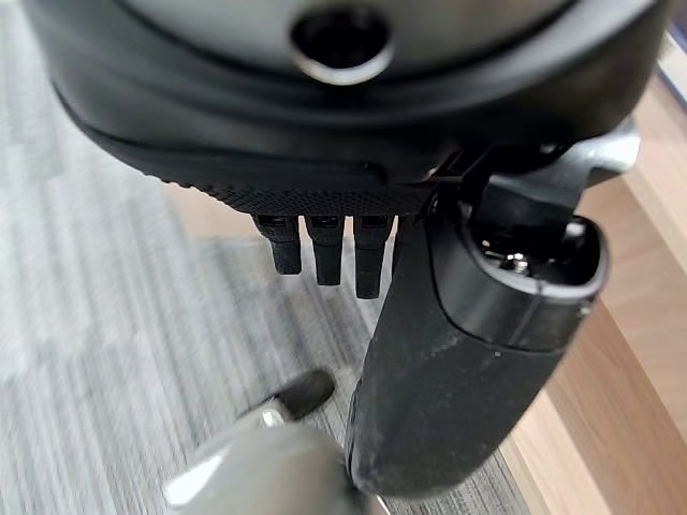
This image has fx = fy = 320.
In terms of distance from the camera, does the point at 557,261 exceed the point at 412,467?
no
Of the point at 84,215 and the point at 567,152, which is a longer way from the camera?
I think the point at 84,215.
How far off is the point at 79,322 from whoever took this picture?
Approximately 0.579 m.
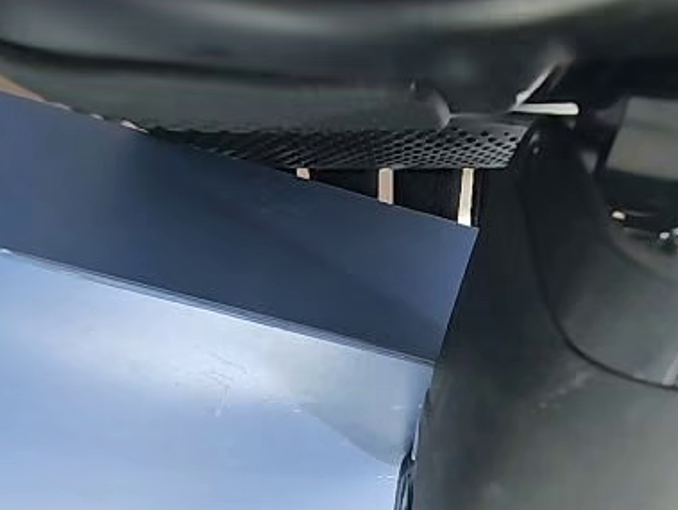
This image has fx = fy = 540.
In terms of distance from the camera, does the point at 256,437 exceed the point at 458,455?
yes
Of the point at 360,374 and the point at 328,58, which is a longer way from the camera?
I think the point at 360,374.
How far off is the point at 99,364 from whoever took this picture?
Approximately 0.100 m.
